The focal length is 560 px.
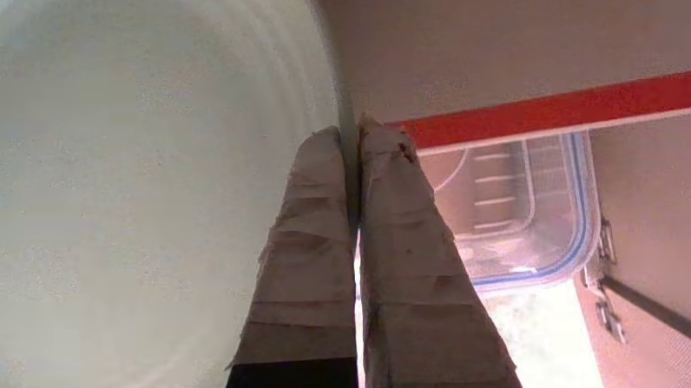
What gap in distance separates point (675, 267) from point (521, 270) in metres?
0.08

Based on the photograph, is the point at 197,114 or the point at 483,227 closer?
the point at 197,114

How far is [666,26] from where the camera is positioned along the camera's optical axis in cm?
15.6

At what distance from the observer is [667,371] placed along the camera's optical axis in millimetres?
335

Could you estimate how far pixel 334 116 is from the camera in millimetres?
135

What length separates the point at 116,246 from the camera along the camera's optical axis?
17.8 centimetres

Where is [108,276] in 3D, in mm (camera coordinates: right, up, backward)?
(-77, -27, -178)

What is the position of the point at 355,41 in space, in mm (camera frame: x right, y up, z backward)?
(3, 47, -172)

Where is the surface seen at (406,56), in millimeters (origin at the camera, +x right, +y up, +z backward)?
(18, 42, -169)

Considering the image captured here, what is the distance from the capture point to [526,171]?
0.37 m

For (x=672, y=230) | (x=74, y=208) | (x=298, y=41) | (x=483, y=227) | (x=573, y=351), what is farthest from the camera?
(x=573, y=351)

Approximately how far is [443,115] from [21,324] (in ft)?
0.51

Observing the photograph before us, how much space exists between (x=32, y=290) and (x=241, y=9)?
0.387 ft

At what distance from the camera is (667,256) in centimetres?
30.2

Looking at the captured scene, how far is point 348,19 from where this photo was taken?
17.2 centimetres

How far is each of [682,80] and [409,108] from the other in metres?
0.07

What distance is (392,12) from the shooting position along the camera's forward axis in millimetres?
170

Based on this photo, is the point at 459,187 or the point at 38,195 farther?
the point at 459,187

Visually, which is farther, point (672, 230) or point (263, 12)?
point (672, 230)

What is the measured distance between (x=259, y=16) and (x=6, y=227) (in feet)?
0.39

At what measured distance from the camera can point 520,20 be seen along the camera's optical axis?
163mm

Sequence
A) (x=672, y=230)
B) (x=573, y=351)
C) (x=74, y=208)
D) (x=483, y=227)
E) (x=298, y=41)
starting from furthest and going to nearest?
(x=573, y=351) → (x=483, y=227) → (x=672, y=230) → (x=74, y=208) → (x=298, y=41)

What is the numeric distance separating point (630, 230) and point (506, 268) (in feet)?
0.26
